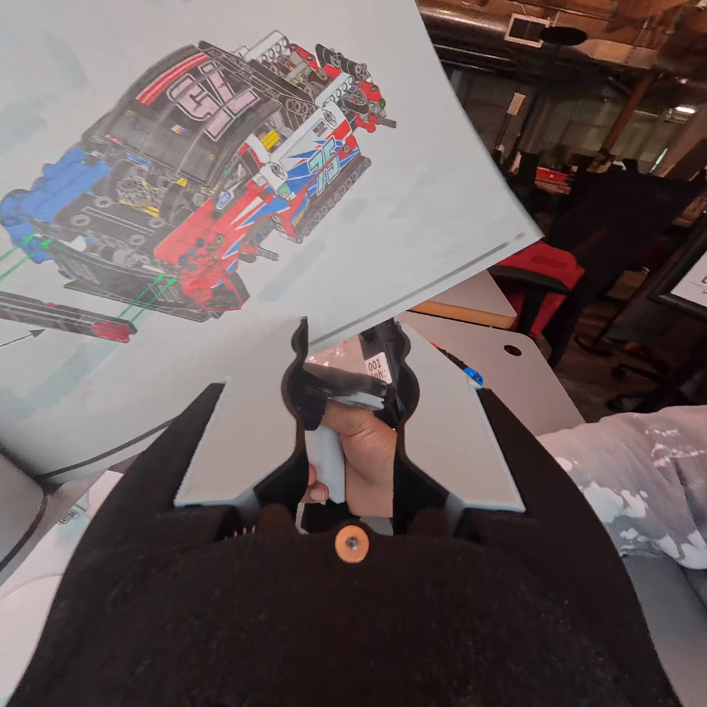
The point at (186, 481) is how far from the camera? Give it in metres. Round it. ~0.07 m
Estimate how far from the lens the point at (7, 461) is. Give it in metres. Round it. ~0.12 m
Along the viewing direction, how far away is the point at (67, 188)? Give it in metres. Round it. ~0.12 m
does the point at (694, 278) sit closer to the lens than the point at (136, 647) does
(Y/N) N
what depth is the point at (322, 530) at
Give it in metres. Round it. ~0.28 m
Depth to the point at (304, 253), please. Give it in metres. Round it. ~0.14 m
